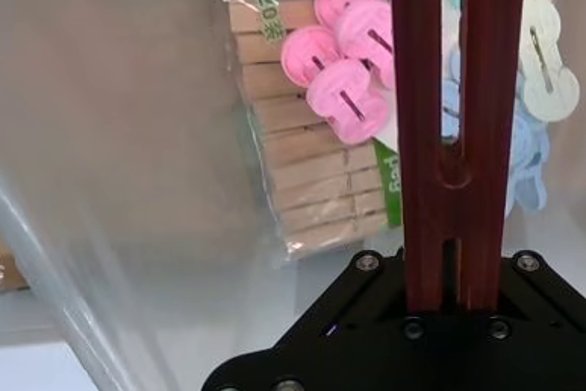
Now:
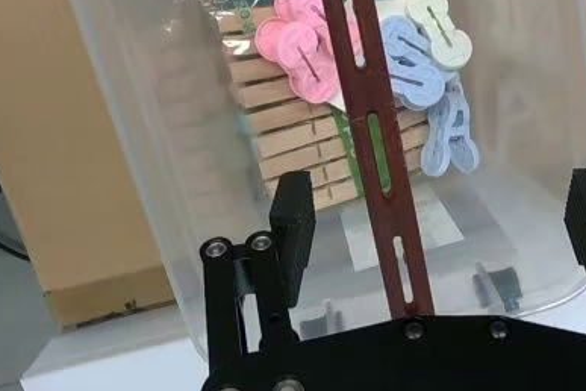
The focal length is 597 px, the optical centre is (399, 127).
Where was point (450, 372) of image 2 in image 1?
on the gripper
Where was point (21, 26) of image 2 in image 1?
out of view
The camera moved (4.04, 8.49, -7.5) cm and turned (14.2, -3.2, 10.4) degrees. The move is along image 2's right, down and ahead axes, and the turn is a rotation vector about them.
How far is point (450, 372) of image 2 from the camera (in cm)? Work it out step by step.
Same point in image 1: it moves with the camera, so can't triangulate
Estimated depth ≈ 11.2 cm
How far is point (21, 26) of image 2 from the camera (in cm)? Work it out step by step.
Same point in image 1: out of view, so can't triangulate
Estimated depth ≈ 35.1 cm
